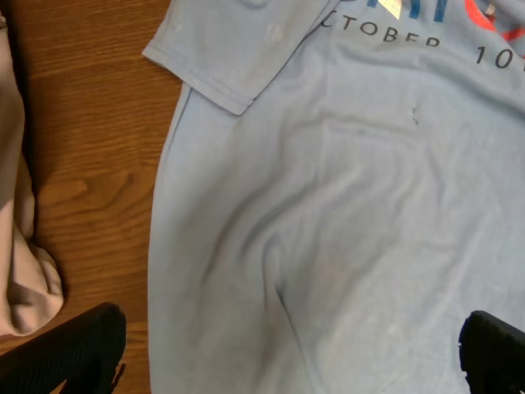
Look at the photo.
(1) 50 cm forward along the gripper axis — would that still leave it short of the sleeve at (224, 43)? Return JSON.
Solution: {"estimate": false}
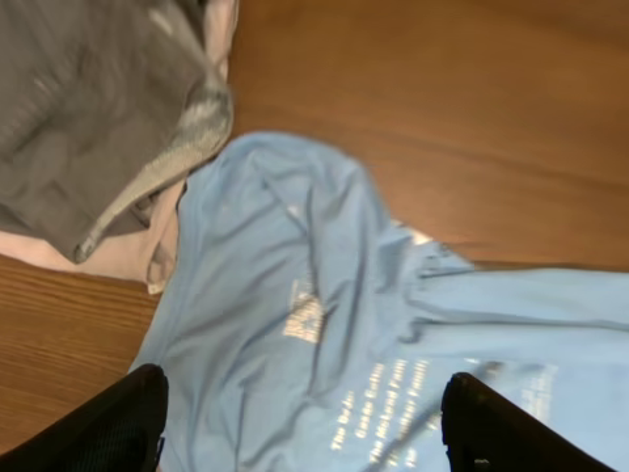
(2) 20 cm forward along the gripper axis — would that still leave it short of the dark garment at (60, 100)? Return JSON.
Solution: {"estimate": true}
